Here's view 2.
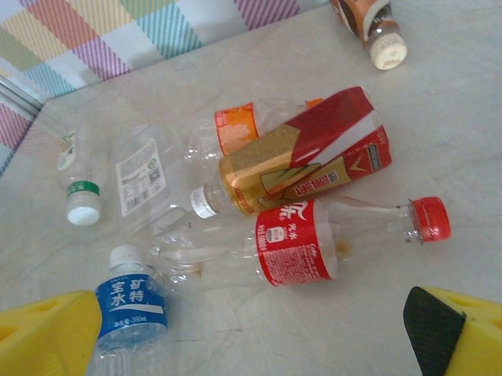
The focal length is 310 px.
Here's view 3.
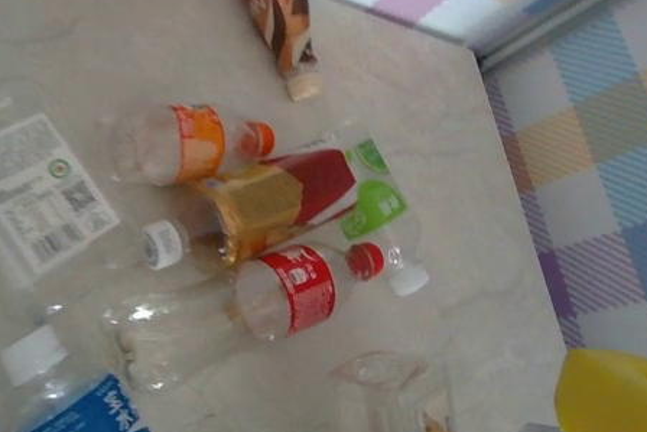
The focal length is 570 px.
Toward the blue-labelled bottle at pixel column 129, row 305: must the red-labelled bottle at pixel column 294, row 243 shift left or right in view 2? left
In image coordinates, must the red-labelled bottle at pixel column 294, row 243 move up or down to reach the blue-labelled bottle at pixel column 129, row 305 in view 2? down
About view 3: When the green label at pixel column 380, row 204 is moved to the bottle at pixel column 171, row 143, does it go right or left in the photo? left
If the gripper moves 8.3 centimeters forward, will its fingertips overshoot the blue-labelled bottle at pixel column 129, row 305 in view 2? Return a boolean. false
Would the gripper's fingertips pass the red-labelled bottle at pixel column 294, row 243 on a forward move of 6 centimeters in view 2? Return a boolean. false
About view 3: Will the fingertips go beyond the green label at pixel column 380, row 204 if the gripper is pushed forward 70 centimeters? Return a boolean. true
